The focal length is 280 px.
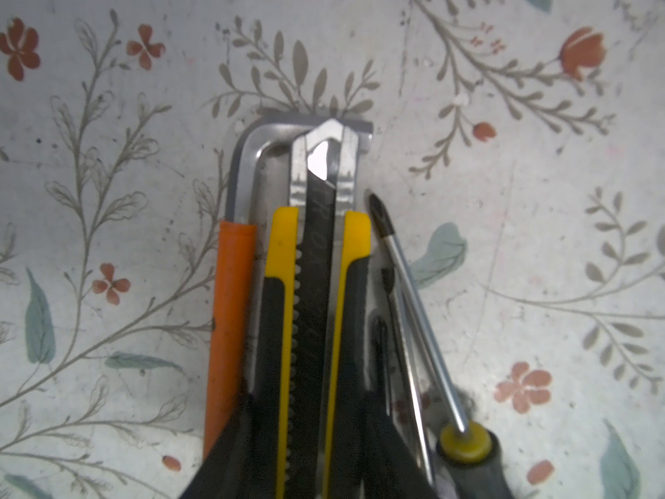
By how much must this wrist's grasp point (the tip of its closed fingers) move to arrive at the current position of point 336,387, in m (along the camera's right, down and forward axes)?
(0.011, -0.015, -0.014)

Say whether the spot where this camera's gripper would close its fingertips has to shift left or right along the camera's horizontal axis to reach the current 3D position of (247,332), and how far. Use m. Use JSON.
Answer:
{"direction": "left", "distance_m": 0.020}

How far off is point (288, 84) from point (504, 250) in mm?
82

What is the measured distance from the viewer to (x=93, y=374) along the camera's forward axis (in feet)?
0.326

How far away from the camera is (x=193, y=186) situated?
9.0 centimetres

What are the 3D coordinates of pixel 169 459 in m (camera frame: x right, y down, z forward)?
(-0.064, 0.077, 0.103)

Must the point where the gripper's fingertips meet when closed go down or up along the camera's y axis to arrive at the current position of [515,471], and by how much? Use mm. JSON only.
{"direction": "down", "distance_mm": 20}

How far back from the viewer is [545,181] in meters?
0.089

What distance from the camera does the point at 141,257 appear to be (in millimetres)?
93

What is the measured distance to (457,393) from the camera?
9.8 centimetres

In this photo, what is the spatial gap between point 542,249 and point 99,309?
152 mm

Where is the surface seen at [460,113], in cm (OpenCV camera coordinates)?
(3.7, -3.8, 8.7)

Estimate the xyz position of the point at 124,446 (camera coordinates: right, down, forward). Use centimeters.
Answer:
(-8.3, 7.3, 10.3)

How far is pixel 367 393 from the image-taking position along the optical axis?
9.5 cm

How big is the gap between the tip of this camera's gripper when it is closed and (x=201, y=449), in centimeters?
4.6

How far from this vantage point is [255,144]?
83 millimetres

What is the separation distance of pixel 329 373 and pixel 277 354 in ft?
0.058

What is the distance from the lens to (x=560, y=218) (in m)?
0.091

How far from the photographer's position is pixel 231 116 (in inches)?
3.43

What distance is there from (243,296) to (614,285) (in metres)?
0.113

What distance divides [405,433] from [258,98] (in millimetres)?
116
